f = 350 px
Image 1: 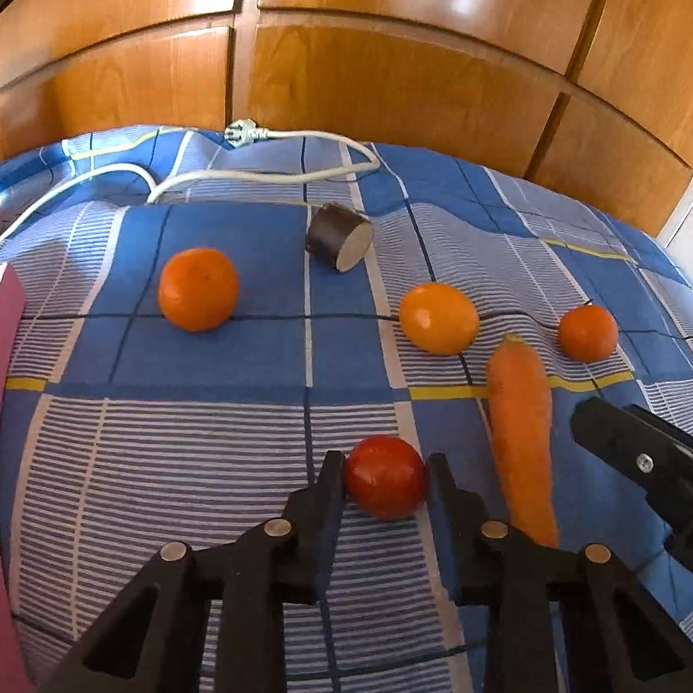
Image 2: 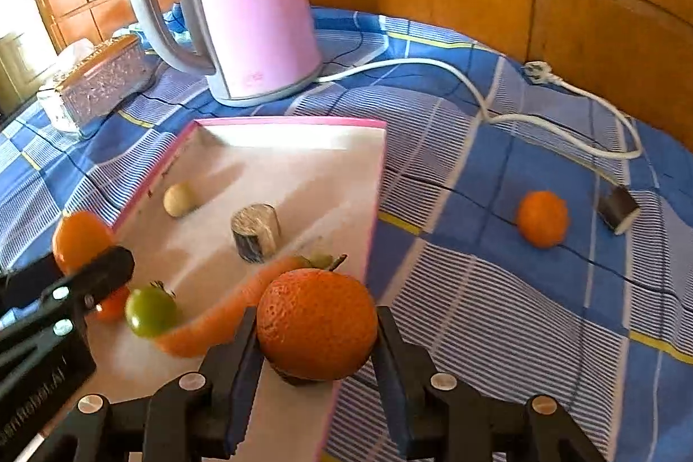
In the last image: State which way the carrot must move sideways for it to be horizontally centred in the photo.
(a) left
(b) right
(b) right
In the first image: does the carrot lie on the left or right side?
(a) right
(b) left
(a) right
